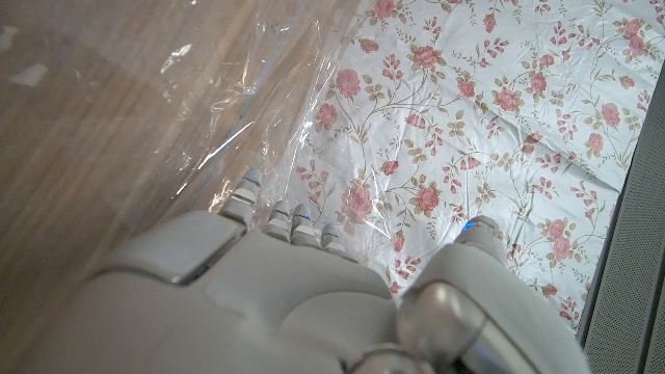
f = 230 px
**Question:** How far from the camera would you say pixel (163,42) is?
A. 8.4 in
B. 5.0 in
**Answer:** B. 5.0 in

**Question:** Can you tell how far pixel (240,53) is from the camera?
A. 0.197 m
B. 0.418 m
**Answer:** A. 0.197 m

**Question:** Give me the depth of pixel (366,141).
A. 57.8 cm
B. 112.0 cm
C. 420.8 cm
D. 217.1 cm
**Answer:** A. 57.8 cm

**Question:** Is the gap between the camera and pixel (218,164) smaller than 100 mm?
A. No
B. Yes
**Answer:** A. No

